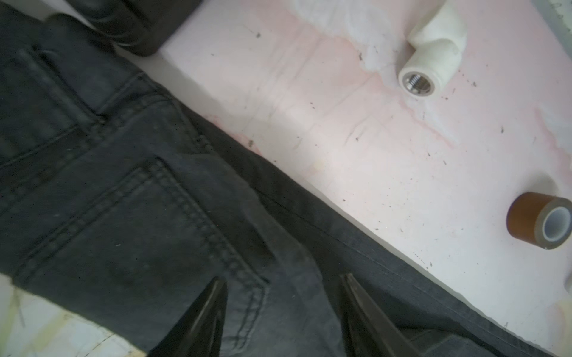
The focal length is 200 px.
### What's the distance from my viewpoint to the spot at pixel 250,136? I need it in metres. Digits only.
0.18

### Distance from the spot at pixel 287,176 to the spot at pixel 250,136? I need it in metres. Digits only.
0.05

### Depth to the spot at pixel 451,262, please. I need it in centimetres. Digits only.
23

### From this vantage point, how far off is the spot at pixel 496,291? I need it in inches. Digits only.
10

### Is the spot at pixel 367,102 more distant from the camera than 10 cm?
Yes

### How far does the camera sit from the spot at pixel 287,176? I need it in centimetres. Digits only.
19

